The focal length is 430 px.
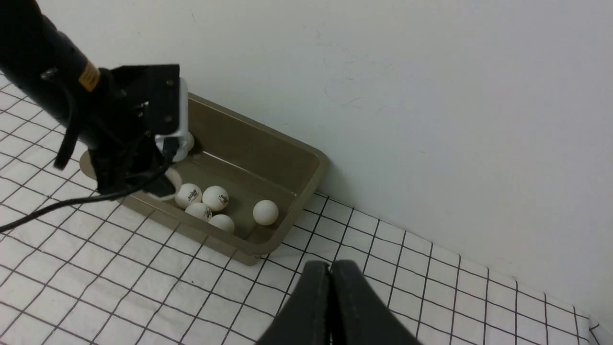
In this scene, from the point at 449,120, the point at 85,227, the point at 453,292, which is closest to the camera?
the point at 449,120

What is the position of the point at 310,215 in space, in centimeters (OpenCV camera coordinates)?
(-0.9, 5.9, 72.7)

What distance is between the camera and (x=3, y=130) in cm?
71.8

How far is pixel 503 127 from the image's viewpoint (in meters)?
0.557

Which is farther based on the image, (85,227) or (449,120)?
(85,227)

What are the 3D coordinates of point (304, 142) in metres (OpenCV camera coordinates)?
(-0.018, -0.061, 0.708)

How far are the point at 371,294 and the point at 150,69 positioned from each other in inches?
14.01

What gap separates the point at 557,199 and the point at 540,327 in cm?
21.3

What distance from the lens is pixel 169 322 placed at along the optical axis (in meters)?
0.558

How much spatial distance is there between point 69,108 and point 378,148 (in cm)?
42.9

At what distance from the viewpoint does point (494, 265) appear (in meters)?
0.717

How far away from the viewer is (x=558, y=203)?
1.962 feet

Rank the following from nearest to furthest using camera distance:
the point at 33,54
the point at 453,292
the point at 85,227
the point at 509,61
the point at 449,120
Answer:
the point at 33,54 < the point at 509,61 < the point at 449,120 < the point at 85,227 < the point at 453,292

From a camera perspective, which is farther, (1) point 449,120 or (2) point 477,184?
(2) point 477,184

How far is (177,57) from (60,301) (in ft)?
1.291

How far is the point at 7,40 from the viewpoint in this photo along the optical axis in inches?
11.06

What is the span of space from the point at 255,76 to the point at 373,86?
18.8 centimetres

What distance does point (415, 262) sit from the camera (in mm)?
704

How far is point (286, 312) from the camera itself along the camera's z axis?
0.088 metres

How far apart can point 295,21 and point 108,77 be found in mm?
286

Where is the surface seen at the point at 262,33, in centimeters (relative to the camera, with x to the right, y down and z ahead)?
(-7.5, -20.5, 60.9)

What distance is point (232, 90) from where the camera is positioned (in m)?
0.698
